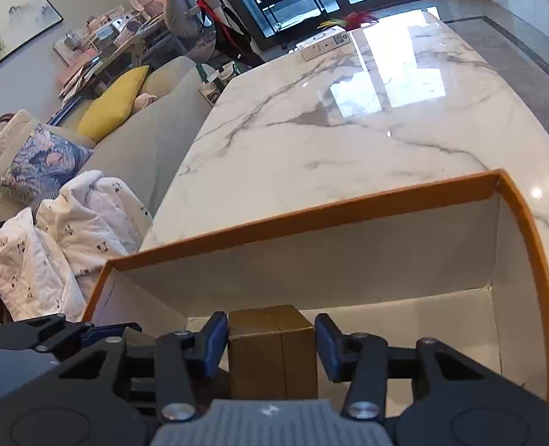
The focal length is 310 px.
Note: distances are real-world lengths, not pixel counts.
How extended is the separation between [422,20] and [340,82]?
32.1 centimetres

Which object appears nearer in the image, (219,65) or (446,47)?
(446,47)

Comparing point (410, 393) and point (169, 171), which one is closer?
point (410, 393)

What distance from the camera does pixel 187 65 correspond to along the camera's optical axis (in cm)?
143.7

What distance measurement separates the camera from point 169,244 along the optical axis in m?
0.212

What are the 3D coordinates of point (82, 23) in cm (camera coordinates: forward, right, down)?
(172.0, -144.9, -156.1)

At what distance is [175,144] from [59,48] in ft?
4.857

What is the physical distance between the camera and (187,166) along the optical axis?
0.590 meters

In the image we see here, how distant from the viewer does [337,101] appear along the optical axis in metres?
0.466

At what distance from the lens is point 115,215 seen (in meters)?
0.825

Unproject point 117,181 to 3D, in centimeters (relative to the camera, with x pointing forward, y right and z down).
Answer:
(87.9, -48.0, -13.4)

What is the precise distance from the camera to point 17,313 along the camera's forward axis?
0.629 meters

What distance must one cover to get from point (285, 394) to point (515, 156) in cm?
30.4

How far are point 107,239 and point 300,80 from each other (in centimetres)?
62.4

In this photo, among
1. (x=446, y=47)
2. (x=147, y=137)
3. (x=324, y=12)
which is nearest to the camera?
(x=446, y=47)

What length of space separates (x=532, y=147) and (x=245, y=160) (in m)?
0.396

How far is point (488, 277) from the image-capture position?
0.583 feet

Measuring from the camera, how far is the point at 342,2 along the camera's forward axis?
6.837 ft

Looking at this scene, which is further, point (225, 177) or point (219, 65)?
point (219, 65)

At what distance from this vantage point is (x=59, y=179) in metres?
1.095

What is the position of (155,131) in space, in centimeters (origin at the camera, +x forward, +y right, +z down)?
(111.0, -45.2, -35.5)

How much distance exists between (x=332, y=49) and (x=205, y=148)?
1.208 ft

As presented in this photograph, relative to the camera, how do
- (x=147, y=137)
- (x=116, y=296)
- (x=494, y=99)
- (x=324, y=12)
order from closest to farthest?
(x=116, y=296)
(x=494, y=99)
(x=147, y=137)
(x=324, y=12)
